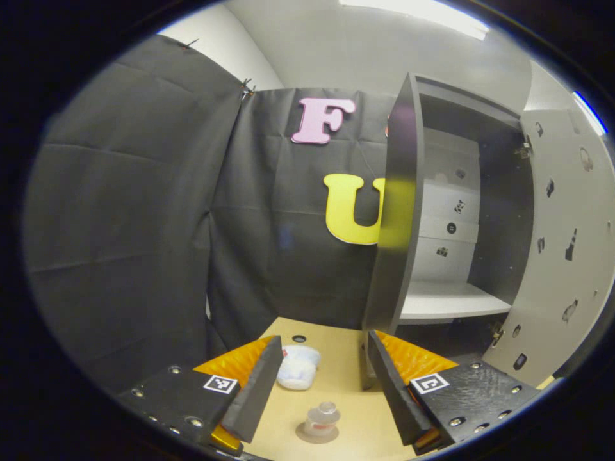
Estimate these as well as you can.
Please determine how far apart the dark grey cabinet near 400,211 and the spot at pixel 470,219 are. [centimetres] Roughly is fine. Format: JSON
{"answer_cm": 42}
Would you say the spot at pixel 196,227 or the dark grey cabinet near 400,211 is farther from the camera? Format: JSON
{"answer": "spot at pixel 196,227"}
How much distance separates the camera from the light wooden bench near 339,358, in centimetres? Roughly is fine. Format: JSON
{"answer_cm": 62}
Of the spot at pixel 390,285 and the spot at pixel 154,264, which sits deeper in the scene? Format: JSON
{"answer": "spot at pixel 154,264"}
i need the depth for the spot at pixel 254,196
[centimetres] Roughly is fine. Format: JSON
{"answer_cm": 90}
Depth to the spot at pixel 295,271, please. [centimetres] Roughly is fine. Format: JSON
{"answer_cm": 90}
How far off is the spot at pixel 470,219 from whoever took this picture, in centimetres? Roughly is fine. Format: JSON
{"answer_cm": 59}
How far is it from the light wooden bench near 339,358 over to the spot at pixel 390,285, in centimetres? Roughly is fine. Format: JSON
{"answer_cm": 44}
